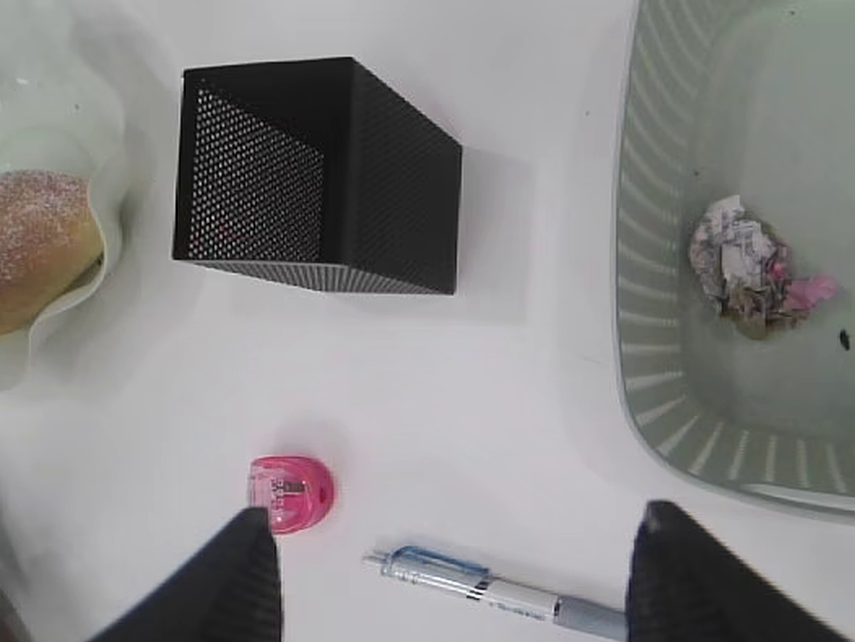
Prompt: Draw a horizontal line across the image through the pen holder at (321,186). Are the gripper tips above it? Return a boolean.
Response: false

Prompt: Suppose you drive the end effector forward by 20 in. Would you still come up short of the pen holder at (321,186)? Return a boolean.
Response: false

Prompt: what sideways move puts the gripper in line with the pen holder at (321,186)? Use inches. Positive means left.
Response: +2.3

